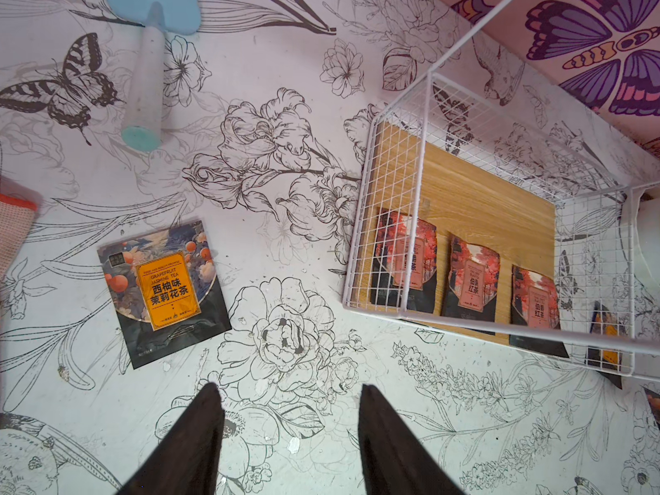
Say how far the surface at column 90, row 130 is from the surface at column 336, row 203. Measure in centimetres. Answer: 22.0 cm
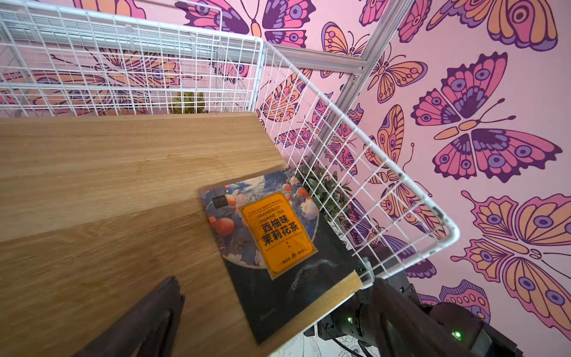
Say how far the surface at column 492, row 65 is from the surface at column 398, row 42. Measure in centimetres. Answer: 19.3 cm
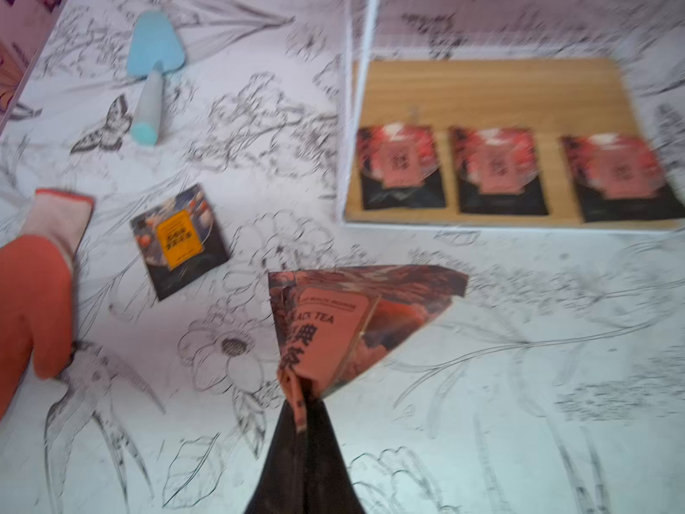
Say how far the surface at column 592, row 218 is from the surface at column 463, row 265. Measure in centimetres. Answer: 11.5 cm
